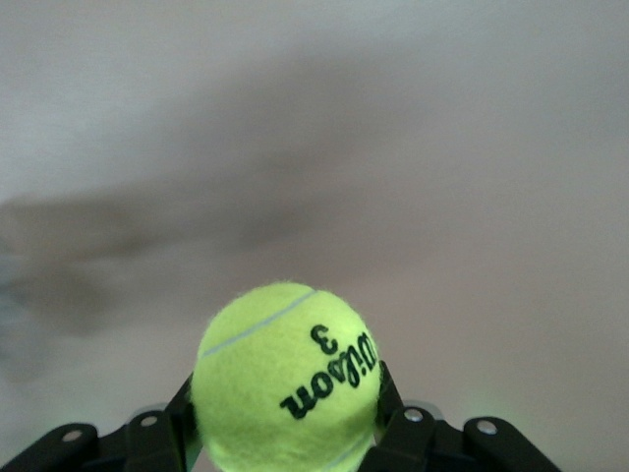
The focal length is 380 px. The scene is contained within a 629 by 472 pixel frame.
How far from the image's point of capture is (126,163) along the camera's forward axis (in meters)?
0.418

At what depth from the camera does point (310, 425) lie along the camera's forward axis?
4.57 inches

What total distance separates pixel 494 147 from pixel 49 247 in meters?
0.541

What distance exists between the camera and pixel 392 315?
48.5 cm

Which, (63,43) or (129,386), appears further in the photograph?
(129,386)

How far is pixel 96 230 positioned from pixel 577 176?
0.541 m

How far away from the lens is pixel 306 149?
39.0cm

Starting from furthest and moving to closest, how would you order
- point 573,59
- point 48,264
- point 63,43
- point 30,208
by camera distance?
point 48,264 → point 30,208 → point 63,43 → point 573,59

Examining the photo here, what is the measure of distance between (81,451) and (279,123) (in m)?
0.327

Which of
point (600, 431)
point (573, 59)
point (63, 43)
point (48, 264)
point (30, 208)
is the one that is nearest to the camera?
point (573, 59)

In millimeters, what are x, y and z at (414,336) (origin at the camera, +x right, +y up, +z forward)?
(128, -131, 499)

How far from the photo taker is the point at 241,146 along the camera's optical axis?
1.294ft

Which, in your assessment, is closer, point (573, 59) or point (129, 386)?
point (573, 59)

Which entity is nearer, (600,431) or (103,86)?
(103,86)

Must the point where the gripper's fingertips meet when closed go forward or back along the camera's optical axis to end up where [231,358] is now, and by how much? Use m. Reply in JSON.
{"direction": "back", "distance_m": 0.037}

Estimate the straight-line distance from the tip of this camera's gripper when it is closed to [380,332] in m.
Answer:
0.357

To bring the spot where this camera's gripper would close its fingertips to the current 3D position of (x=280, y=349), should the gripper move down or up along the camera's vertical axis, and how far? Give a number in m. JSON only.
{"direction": "up", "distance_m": 0.023}

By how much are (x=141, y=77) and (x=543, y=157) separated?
402 millimetres

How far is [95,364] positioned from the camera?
0.591 meters

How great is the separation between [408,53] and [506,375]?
43.4 cm

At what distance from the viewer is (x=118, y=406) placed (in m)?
0.641

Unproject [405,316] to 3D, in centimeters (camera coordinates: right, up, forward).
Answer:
(11.2, -10.0, 48.3)

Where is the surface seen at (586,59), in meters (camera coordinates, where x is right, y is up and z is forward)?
(0.232, 0.153, 0.325)

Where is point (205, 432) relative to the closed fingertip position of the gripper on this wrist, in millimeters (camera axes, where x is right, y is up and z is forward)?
(-26, -4, -40)

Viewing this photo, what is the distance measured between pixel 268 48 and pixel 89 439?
0.332m

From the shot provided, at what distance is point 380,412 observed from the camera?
13.1 cm

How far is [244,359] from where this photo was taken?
0.408 ft
